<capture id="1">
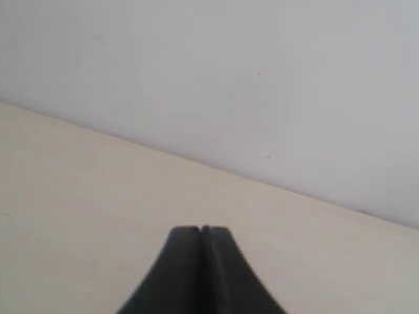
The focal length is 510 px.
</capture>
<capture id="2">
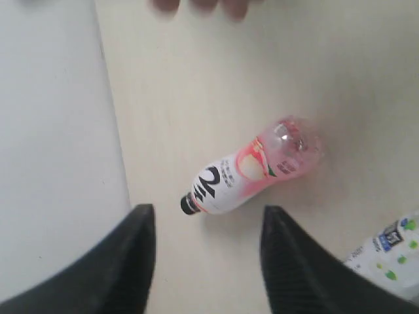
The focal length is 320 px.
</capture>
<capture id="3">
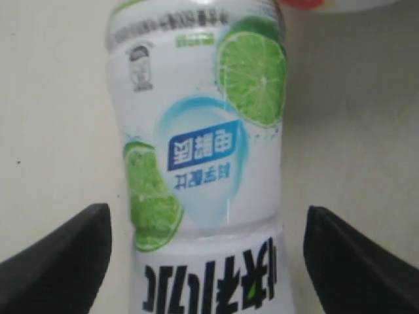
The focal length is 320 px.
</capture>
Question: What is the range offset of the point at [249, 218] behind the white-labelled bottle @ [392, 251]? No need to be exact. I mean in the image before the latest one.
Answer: 159 mm

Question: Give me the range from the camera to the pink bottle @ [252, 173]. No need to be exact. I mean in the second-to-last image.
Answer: 361 mm

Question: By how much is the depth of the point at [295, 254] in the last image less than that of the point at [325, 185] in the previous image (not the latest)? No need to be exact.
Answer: 218 mm

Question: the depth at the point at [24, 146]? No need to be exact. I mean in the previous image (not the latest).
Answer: 492 mm

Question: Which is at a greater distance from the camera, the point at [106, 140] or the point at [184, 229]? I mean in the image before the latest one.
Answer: the point at [106, 140]

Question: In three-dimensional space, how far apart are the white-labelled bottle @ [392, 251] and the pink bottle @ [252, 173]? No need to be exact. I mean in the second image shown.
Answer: 149 mm

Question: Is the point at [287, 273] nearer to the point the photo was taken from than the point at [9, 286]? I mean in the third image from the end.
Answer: no

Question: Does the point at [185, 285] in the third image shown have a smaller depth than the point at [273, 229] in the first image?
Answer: yes

